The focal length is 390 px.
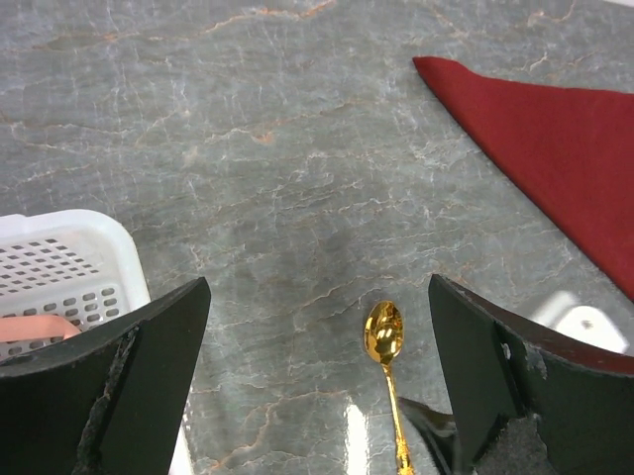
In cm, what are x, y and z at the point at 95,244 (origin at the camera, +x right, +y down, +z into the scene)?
(-16.7, 0.5, 28.3)

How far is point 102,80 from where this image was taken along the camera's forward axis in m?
0.377

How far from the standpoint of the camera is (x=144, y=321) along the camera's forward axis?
99 millimetres

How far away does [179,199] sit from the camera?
0.375 m

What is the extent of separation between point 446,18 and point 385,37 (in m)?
0.091

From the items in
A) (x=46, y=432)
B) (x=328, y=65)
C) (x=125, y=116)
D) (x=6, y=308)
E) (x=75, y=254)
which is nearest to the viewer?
(x=46, y=432)

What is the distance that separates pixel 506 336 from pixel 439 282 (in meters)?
0.051

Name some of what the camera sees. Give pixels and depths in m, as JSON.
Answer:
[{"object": "napkin", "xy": [555, 139], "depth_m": 0.482}, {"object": "spoon", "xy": [383, 332], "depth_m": 0.367}]

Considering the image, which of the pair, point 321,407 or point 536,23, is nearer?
point 321,407

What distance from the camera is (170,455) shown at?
11.3 centimetres

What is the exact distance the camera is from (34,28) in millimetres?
371

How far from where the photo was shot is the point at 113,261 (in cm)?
30.6

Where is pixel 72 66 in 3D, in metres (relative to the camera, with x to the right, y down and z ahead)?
(-0.243, -0.167, 0.373)

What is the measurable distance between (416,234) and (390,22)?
0.257 meters

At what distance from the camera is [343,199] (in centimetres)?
41.2

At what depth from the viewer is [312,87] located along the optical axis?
42.5 centimetres

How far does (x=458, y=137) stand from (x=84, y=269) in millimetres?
410

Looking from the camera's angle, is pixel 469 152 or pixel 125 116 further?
pixel 469 152
